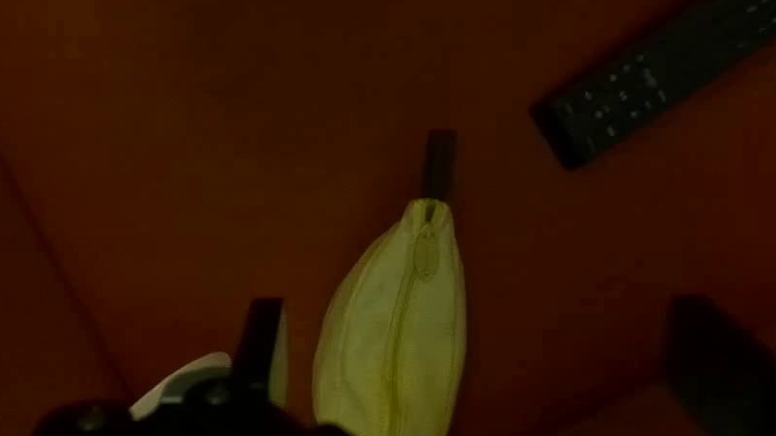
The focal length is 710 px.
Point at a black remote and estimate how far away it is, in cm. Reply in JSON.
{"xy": [760, 3], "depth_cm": 40.4}
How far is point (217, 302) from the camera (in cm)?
44.8
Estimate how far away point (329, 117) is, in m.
0.43
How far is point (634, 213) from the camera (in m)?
0.44
